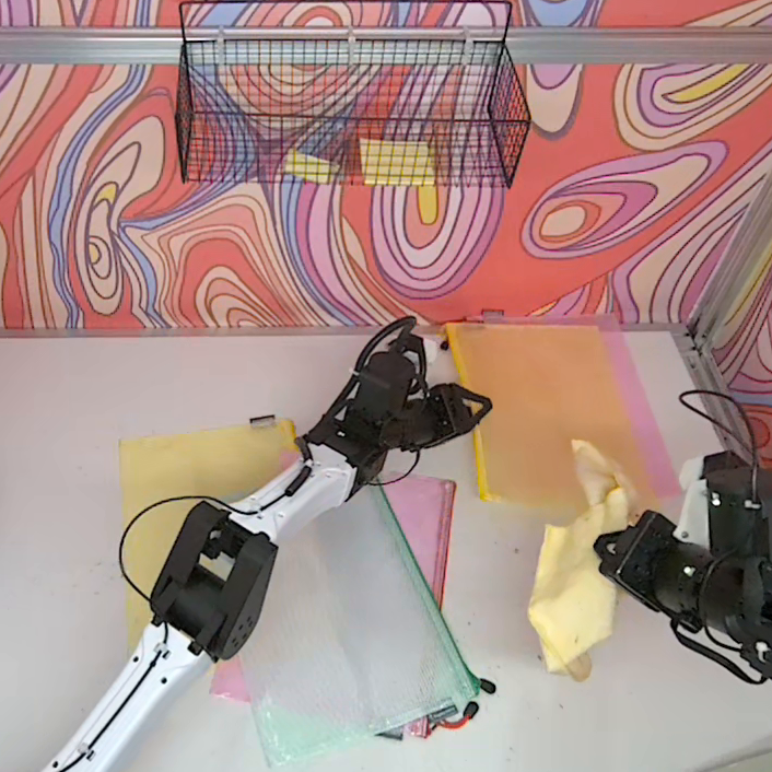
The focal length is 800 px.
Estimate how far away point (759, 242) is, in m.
1.126
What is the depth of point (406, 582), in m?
0.962
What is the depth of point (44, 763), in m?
0.697
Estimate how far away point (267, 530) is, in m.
0.759
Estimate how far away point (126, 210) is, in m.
1.111
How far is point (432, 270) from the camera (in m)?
1.196
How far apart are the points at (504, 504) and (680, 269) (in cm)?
48.5
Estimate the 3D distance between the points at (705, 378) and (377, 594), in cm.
64.9
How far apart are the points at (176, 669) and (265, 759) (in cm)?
18.8
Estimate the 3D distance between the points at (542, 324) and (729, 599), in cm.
75.2
